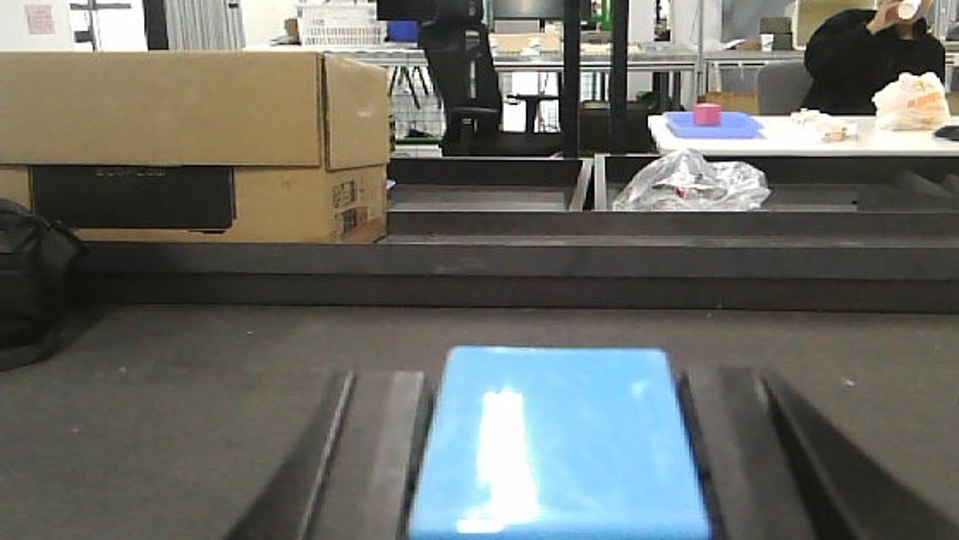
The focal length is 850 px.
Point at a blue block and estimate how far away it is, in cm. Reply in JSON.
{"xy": [559, 525], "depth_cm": 7.8}
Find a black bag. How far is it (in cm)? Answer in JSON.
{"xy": [40, 246], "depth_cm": 86.3}
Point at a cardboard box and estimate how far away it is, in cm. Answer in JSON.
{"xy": [246, 147], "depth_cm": 95.7}
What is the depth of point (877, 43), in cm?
240.1
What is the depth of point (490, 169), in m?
1.794
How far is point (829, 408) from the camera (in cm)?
73.7
